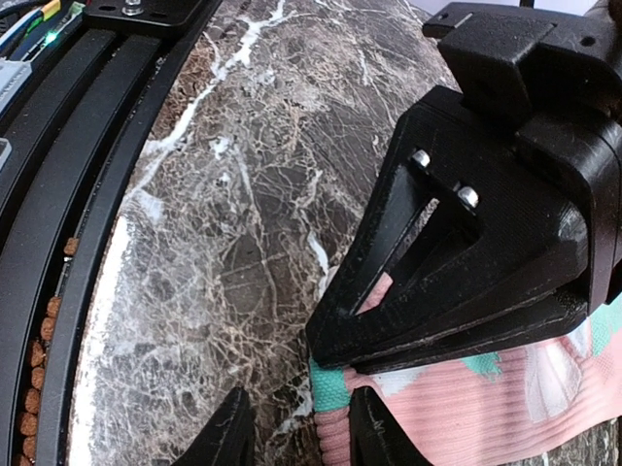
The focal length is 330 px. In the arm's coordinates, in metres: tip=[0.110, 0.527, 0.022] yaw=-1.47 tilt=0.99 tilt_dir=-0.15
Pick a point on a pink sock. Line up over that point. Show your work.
Pink sock: pixel (503, 407)
Spot straight below the gripper: (291, 402)
Error right in the image ~ 0.095 m
Error up in the image ~ -0.013 m
Image right, in the arm's axes = (cos(yaw), sin(yaw)) = (cos(-1.47), sin(-1.47)) = (0.101, -0.995)
Image up, in the arm's axes = (-sin(yaw), cos(yaw)) = (0.995, 0.101)
Move = error right * image right + error up * image up = 0.095 * (0.101, -0.995) + (-0.013) * (0.995, 0.101) = (-0.003, -0.096) m
Target = tip + move = (0.110, 0.527) + (-0.003, -0.096) = (0.107, 0.431) m
Distance to move = sqrt((-0.003)**2 + (-0.096)**2) = 0.096 m
Lined up before the move (within 0.02 m)? 0.096 >= 0.02, so no
